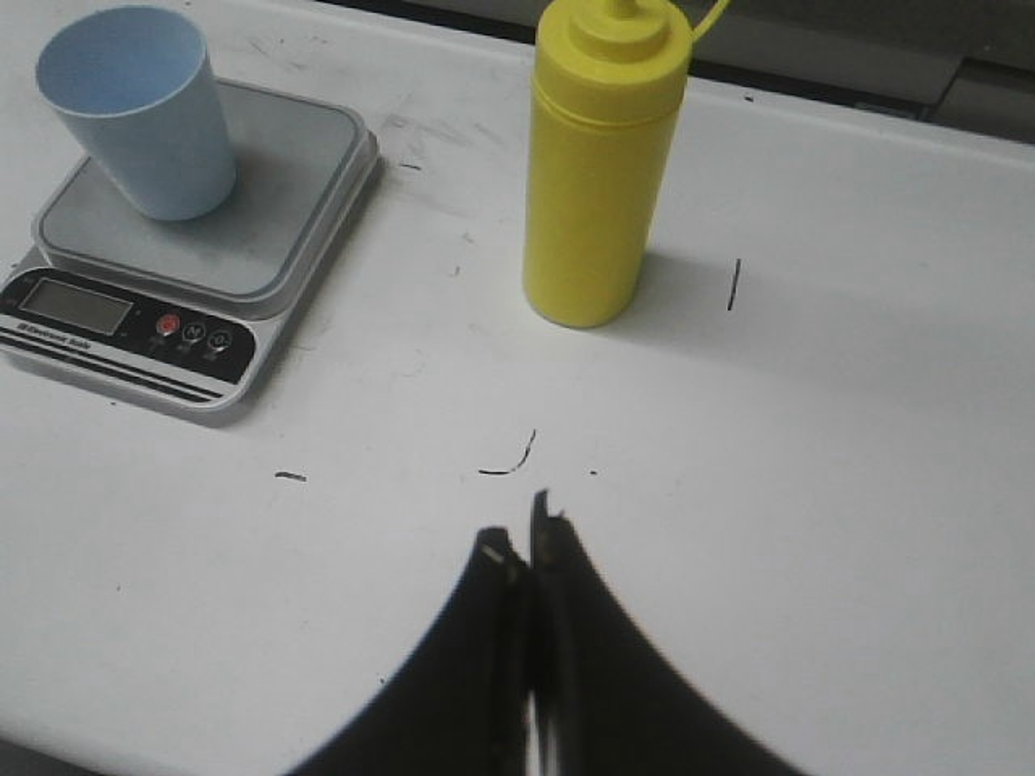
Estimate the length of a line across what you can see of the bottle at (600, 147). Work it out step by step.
Actual span ≈ 6.2 cm
Endpoints: (531, 125), (665, 169)
Apparent span = √((665 - 531)² + (169 - 125)²) = 141 px
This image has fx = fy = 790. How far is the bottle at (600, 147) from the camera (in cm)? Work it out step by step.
Distance = focal length × actual span / apparent span = 790 × 6.2 / 141 = 34.7 cm
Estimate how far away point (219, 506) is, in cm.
38.3
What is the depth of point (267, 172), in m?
0.441
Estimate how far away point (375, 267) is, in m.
0.458
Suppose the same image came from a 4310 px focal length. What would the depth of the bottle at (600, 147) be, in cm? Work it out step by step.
Distance = focal length × actual span / apparent span = 4310 × 6.2 / 141 = 189.5 cm
